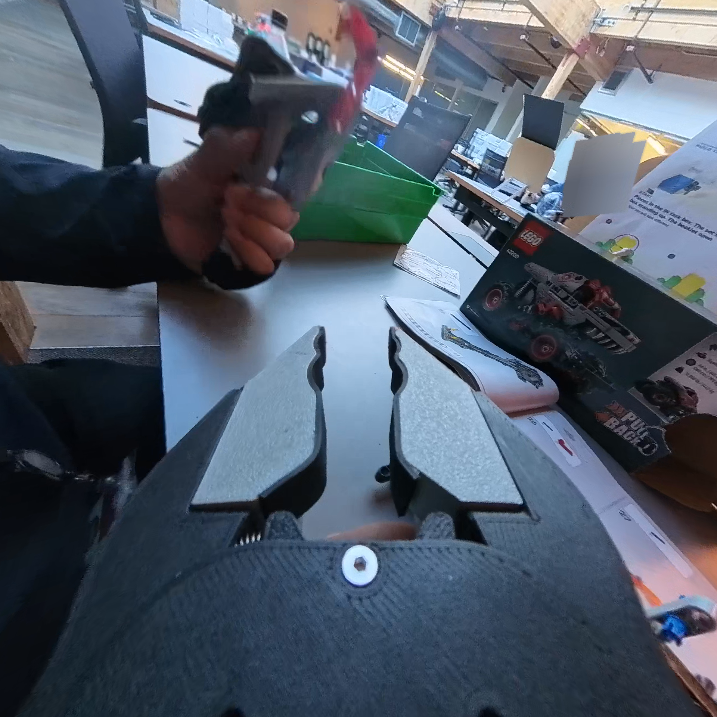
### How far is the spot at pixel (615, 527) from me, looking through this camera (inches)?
9 in

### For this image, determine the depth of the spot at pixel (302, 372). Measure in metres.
0.10 m

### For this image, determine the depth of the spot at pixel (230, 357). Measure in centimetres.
22 cm

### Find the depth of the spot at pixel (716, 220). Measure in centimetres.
36 cm

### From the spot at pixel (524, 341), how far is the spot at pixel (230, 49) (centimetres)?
376 cm

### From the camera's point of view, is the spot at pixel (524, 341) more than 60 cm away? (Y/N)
N

